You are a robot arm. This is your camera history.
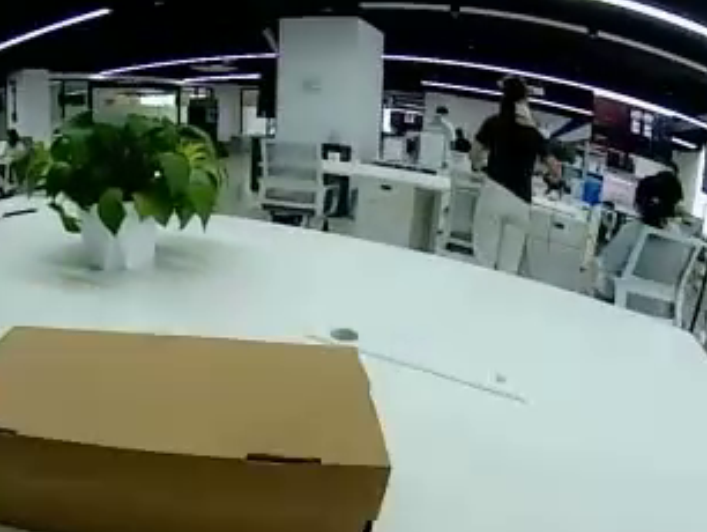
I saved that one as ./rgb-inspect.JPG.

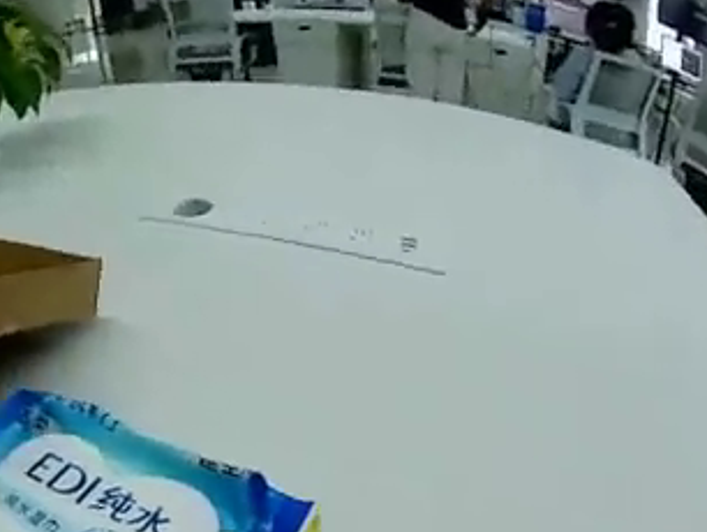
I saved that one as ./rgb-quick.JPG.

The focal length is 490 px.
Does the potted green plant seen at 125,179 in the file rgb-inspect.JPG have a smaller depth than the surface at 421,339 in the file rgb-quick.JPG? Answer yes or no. no
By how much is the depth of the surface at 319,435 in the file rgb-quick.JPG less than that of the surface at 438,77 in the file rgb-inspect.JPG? 607 cm
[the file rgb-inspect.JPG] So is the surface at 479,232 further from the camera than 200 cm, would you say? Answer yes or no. yes
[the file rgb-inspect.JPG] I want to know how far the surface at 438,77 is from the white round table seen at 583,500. 665 cm
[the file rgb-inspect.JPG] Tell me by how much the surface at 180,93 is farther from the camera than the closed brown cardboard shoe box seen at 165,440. 562 cm
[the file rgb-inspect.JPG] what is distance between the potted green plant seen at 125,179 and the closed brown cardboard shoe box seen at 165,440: 61 cm
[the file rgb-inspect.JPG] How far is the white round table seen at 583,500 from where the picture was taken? 37 cm
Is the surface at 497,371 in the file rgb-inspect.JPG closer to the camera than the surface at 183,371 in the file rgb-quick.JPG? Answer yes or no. no
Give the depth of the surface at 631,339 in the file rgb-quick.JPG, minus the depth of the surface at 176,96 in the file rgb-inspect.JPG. -549 cm
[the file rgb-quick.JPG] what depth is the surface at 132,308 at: 33 cm
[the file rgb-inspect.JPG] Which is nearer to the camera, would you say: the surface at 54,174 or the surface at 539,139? the surface at 54,174
